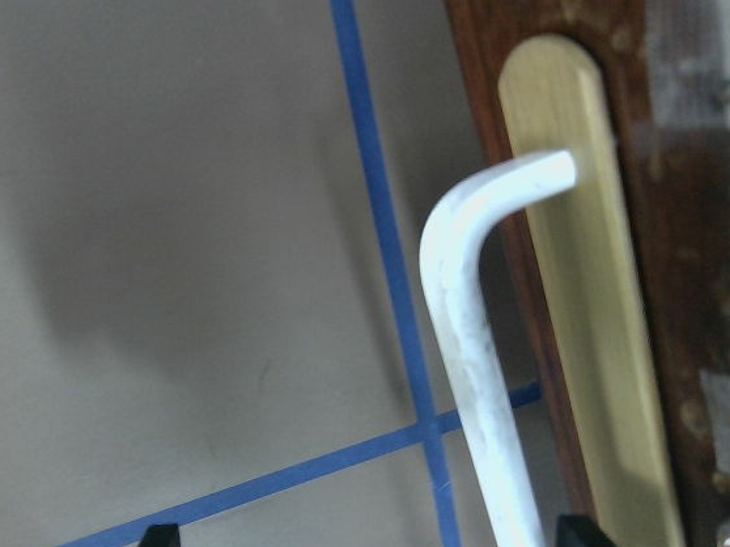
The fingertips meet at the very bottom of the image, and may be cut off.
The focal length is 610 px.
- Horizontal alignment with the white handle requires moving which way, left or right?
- right
